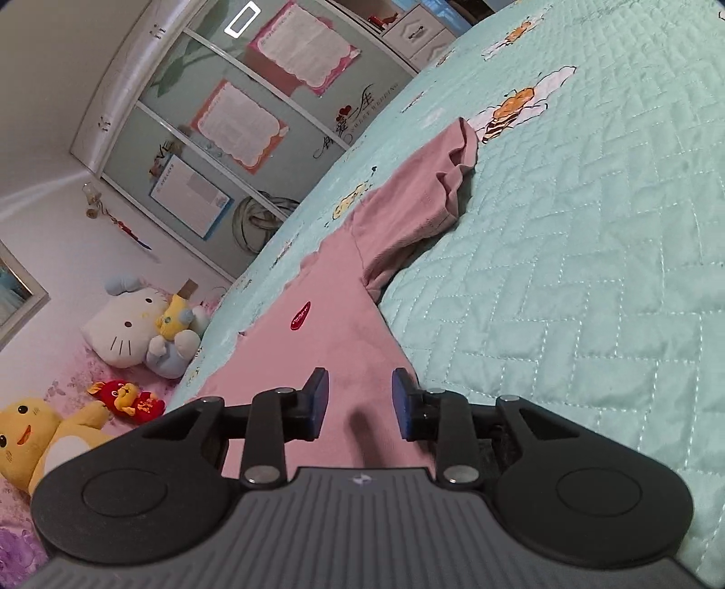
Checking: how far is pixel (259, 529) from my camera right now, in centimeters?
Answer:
Around 4.5cm.
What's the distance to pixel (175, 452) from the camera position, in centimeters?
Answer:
It's roughly 5.8cm from the lens.
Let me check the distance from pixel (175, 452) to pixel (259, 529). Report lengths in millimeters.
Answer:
It comes to 27mm.
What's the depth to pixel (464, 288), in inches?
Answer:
Approximately 6.9in.
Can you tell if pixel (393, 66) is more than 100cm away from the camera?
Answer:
yep
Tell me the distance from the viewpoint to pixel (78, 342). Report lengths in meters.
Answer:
The depth is 1.179m.
